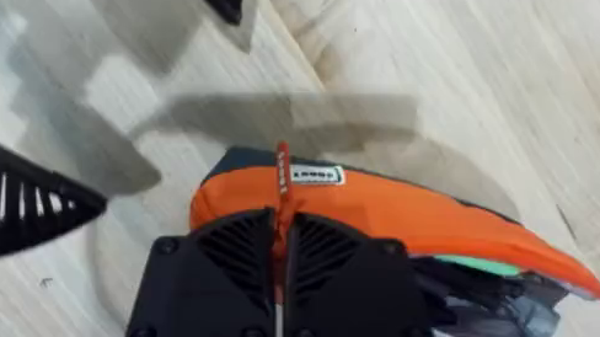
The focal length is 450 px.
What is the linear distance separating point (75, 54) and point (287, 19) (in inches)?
5.21

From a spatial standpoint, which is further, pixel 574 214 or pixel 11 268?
pixel 574 214

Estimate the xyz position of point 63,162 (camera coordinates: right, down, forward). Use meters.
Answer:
(-0.150, -0.004, 0.277)

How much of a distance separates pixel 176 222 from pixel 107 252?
0.049 meters

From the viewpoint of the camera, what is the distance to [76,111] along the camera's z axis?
274 mm

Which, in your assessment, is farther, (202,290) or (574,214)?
(574,214)

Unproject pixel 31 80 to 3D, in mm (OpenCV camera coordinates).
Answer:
(-165, -54, 269)

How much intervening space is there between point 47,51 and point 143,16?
6.2 centimetres

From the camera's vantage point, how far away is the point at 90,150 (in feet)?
0.913

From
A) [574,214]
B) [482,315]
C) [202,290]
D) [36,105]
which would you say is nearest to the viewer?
[202,290]

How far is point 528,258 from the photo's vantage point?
23.4cm

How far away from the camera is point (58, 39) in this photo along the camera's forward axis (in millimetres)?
268

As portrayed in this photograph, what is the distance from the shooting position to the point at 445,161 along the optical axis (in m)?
0.309

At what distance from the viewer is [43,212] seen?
0.164 m

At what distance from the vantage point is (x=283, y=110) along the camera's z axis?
0.955ft

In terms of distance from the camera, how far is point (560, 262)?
238mm

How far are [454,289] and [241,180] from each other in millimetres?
159

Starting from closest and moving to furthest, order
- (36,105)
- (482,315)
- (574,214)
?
1. (36,105)
2. (482,315)
3. (574,214)

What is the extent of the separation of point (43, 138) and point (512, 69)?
0.306 meters

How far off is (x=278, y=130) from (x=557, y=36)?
0.642 feet

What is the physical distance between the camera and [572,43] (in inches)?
12.27

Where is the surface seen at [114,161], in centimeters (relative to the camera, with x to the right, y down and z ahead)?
(-11.8, -0.4, 28.1)

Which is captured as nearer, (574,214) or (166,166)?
(166,166)
